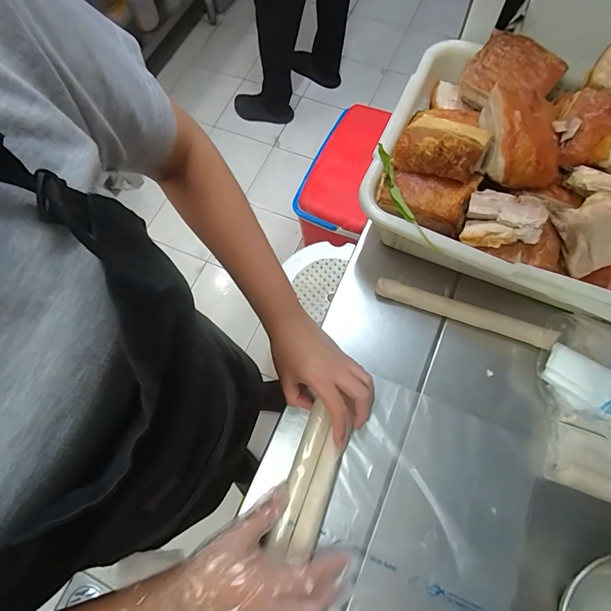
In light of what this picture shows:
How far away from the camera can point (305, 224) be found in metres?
1.098

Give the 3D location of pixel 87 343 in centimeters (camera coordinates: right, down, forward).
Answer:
(-11.4, 2.0, 19.2)

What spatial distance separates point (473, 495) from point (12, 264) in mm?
470

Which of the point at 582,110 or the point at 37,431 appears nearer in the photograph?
the point at 37,431

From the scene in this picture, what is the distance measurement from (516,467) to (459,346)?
0.150 m

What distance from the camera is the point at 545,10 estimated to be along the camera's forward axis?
1.659ft

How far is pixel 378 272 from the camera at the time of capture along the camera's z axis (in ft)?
1.707

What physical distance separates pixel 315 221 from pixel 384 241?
1.924ft

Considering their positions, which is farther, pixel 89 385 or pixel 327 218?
pixel 327 218

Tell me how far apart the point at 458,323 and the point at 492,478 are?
18.5 centimetres

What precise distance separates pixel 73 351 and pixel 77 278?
0.122 feet

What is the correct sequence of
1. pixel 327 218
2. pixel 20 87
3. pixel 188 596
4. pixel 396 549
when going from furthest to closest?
pixel 327 218 > pixel 396 549 > pixel 188 596 > pixel 20 87

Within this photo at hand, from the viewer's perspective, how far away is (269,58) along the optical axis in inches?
58.28

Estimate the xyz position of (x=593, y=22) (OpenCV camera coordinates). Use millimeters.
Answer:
(378, -371, 474)

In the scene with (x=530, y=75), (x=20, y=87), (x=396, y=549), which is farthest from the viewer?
(x=530, y=75)

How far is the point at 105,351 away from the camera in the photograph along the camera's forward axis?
200 mm

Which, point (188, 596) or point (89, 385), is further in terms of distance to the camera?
point (188, 596)

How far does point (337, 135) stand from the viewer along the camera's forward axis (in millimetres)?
1126

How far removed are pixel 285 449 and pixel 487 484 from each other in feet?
0.771

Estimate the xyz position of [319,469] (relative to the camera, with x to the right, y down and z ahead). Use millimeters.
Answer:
(17, 186, 417)

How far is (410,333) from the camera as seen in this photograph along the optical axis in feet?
1.570

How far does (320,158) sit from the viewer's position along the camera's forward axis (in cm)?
111.1

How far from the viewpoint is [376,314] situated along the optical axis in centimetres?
49.6
